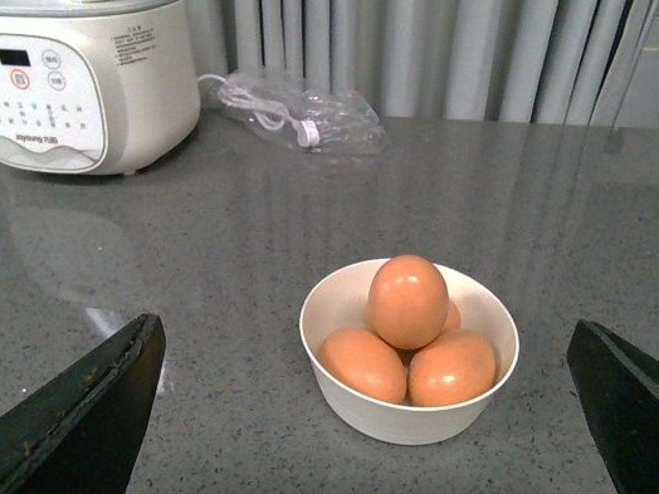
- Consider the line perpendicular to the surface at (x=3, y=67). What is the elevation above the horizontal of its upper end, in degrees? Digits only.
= 2
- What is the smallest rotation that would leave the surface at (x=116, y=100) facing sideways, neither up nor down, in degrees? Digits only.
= 2
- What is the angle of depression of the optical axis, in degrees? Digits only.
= 34
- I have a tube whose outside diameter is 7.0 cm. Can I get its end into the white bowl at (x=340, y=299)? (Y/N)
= Y
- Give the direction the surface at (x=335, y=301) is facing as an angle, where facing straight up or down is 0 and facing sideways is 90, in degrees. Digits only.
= 65
